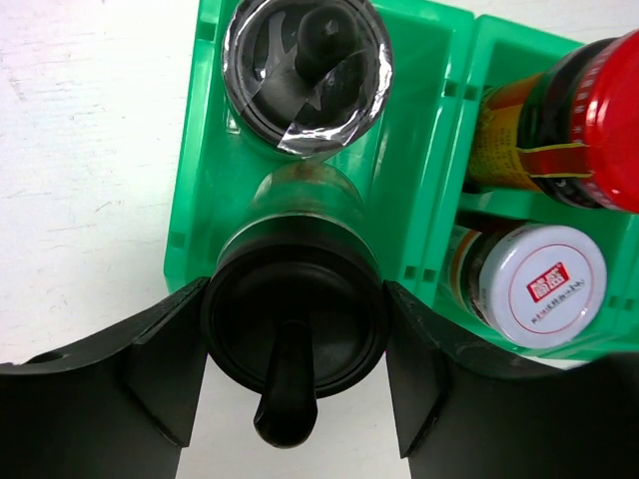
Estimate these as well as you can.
Give me the range from the camera to point (105,158). It's roughly 0.237 m from the lens.
Tell me the distance between point (510,270) and point (617,195). Just about 0.055 m.
Could you work out the distance between point (159,252) and point (448,394)? About 0.218 m, straight-line.
the depth at point (438,463)? Roughly 0.081 m from the viewpoint.
Distance of point (105,158) relative to point (147,415)? Roughly 0.195 m in a straight line.
What's the z-distance of point (510,270) from the camera? Depth: 0.179 m.
Depth of point (448,394) from the viewer? It's about 0.074 m away.
From the camera's point of view, is point (159,252) more than 0.5 m away? True or false? False
